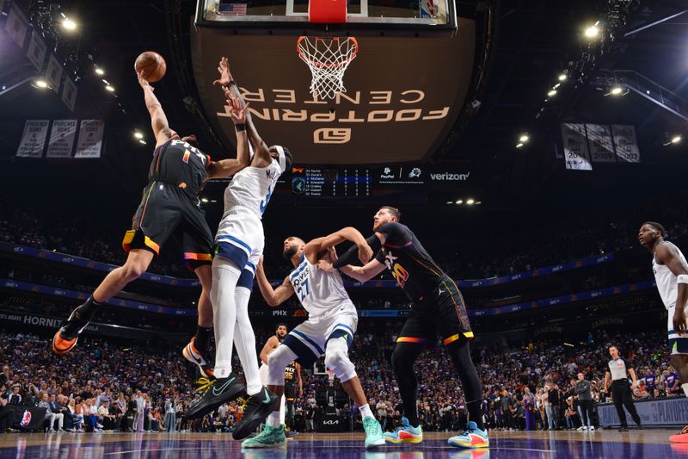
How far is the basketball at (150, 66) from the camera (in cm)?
435.9
